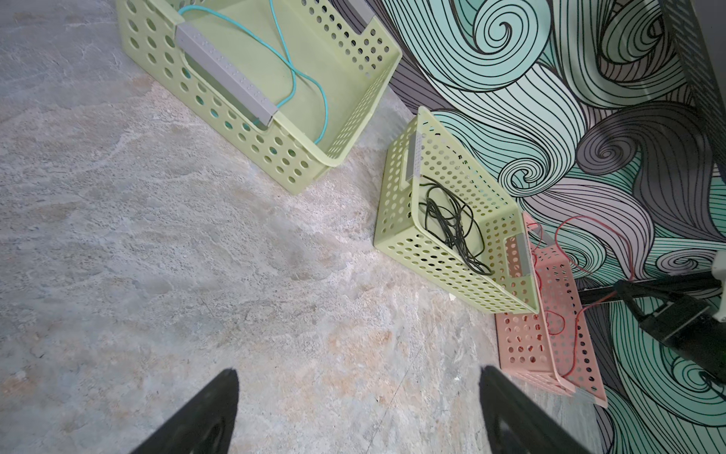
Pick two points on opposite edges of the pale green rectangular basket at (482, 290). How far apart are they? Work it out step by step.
Physical size ≈ 30.6 cm
Opposite edges: (386, 162), (532, 312)
Size in pixels = √((532 - 386)² + (312 - 162)²) = 209 px
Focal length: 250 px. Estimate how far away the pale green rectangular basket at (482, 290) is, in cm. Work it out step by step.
Depth = focal length · physical size / size in pixels = 250 · 30.6 / 209 = 36.6 cm
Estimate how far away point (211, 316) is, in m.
0.206
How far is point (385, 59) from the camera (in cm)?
40.2
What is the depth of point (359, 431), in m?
0.247
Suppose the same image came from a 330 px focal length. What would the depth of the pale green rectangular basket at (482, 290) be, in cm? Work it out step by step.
Depth = focal length · physical size / size in pixels = 330 · 30.6 / 209 = 48.3 cm
